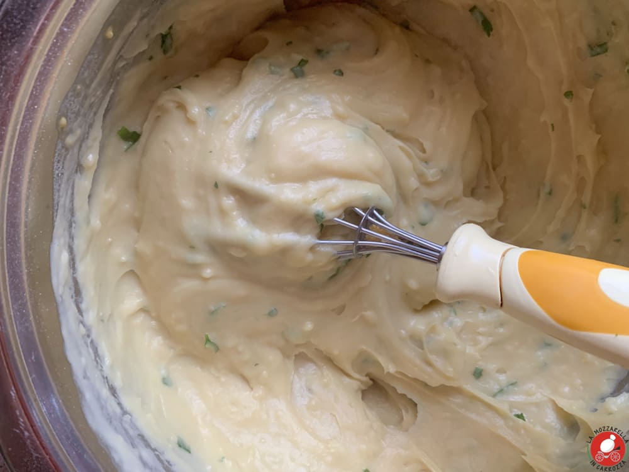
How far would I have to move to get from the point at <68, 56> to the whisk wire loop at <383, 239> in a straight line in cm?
approx 13.1 cm
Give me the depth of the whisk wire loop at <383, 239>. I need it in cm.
Roughly 32.9 cm.
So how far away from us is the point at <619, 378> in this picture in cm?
37.0 cm or so.
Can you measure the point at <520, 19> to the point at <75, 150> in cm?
18.2 cm or so.
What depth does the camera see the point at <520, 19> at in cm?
35.0 cm, roughly.
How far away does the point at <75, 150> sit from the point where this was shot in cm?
That's 31.4 cm.
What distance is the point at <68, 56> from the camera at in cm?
That's 29.2 cm.
